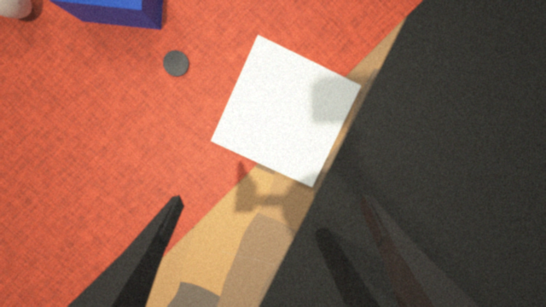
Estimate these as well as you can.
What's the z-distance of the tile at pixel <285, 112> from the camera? roughly 7.4 in
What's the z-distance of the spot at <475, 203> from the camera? roughly 40.2 in
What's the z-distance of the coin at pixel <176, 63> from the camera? roughly 7.2 in
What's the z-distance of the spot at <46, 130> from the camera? roughly 7.4 in
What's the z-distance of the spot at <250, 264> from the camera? roughly 7.9 in
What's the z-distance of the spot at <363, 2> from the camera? roughly 7.2 in
